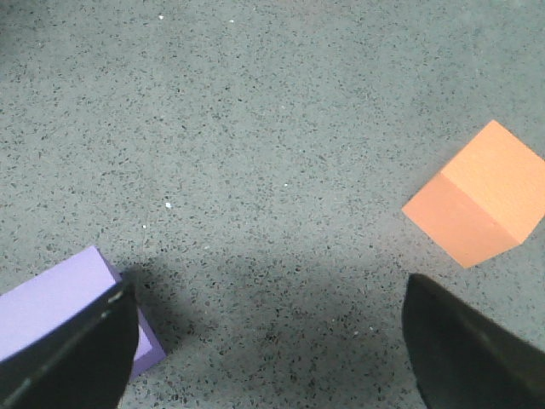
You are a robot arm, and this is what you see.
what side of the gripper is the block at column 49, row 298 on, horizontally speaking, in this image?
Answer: Left.
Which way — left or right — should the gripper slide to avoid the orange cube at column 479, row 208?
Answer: Left.
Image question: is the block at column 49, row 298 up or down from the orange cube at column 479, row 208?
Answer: Down.
